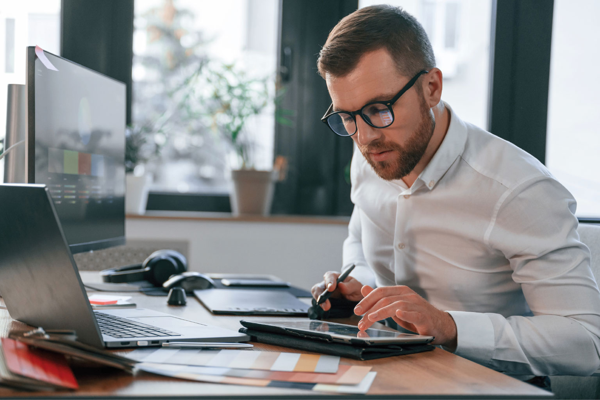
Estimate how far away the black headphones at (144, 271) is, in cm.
151.8
